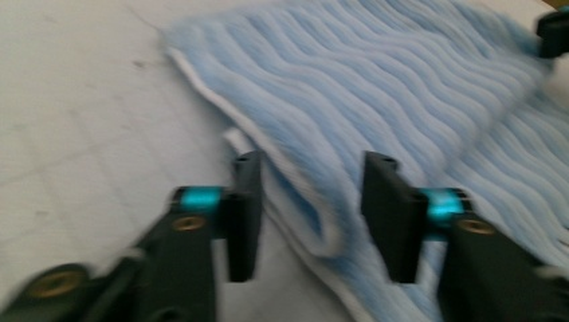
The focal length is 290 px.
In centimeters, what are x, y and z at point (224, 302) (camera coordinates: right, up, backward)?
(-2.1, -5.2, -10.5)

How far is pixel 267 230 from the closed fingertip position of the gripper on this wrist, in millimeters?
28

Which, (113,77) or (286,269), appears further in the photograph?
(113,77)

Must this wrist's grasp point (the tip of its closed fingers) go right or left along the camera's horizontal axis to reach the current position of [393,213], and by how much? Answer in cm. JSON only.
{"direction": "right", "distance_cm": 1.9}

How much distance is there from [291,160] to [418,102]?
106mm

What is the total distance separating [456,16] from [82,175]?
0.892 feet

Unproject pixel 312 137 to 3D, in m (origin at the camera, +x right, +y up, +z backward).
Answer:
(0.013, 0.010, -0.131)

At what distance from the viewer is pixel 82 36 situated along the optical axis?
15.9 cm

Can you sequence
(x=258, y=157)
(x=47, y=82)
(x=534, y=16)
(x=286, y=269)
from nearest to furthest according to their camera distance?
(x=258, y=157), (x=286, y=269), (x=47, y=82), (x=534, y=16)

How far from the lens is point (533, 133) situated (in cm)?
20.2

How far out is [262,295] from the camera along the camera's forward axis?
0.110 m

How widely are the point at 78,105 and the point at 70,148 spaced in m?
0.024

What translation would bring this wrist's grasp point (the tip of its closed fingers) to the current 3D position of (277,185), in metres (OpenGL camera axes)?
(-0.013, -0.004, -0.003)

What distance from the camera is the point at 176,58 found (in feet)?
0.530

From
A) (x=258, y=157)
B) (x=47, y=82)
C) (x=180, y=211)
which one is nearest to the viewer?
(x=180, y=211)

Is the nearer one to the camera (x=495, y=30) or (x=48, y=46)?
(x=48, y=46)

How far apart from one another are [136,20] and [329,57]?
121mm

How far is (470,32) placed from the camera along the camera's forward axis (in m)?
0.223

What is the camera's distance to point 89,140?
127 mm

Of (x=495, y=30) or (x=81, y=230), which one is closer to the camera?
(x=81, y=230)

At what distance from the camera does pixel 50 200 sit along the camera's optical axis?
0.359 ft

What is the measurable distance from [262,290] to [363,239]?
4.3 centimetres

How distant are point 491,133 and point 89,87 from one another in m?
0.243

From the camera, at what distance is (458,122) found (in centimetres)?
17.4

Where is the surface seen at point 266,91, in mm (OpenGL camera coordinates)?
(-9, 37, -156)

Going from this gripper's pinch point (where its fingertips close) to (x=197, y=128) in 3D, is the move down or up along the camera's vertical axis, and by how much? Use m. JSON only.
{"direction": "up", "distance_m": 0.022}

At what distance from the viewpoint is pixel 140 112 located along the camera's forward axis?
0.463ft
